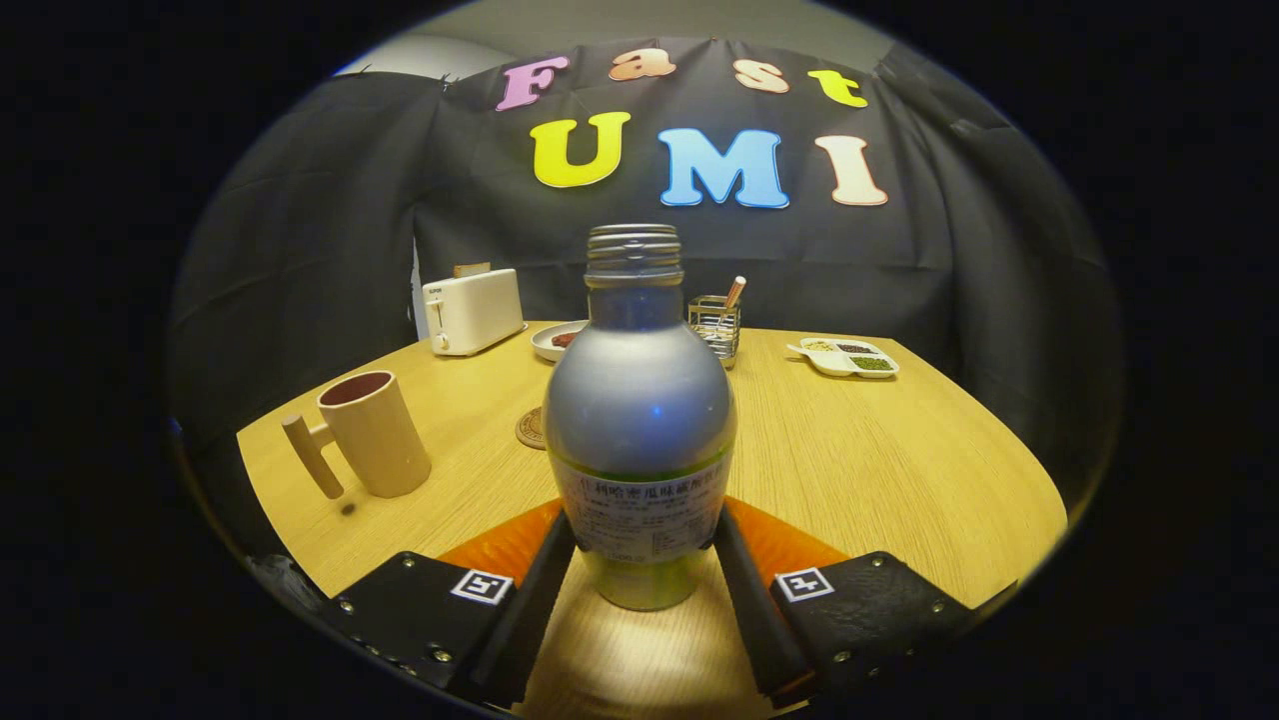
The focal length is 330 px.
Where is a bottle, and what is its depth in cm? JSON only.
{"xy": [637, 406], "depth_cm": 8.0}
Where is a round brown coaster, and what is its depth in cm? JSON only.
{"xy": [531, 436], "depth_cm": 30.0}
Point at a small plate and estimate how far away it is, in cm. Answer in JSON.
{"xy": [544, 348], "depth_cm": 48.8}
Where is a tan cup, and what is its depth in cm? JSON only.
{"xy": [371, 428], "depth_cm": 18.6}
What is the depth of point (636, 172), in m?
0.688
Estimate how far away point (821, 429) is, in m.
0.288
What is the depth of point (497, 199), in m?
0.796
